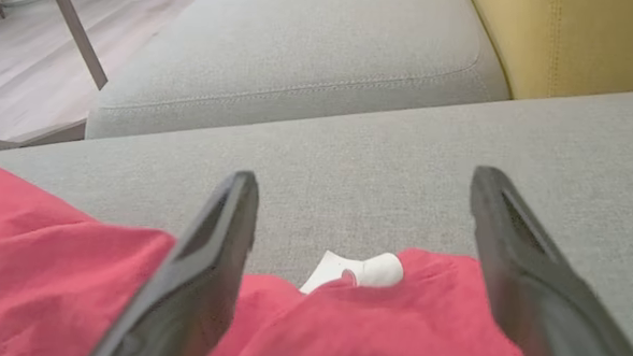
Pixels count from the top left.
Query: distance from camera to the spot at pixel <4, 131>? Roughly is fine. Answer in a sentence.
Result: The depth at the spot at pixel <4, 131> is 160 cm.
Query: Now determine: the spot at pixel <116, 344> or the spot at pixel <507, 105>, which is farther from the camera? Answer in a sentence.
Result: In terms of distance to the camera, between the spot at pixel <116, 344> and the spot at pixel <507, 105> the larger belongs to the spot at pixel <507, 105>.
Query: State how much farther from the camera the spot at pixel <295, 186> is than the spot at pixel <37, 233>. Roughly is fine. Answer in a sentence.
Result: The depth of the spot at pixel <295, 186> exceeds that of the spot at pixel <37, 233> by 13 cm.
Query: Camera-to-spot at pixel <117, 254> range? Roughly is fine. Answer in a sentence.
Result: Along the camera's viewing axis, the spot at pixel <117, 254> is 25 cm out.
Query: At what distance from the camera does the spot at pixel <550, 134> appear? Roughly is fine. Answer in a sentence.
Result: The distance between the lens and the spot at pixel <550, 134> is 38 cm.
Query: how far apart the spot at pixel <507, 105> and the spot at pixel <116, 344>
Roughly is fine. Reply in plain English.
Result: Straight-line distance, the spot at pixel <507, 105> to the spot at pixel <116, 344>: 43 cm.
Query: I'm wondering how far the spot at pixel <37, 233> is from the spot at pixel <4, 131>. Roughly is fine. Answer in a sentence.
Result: The actual distance between the spot at pixel <4, 131> and the spot at pixel <37, 233> is close to 157 cm.
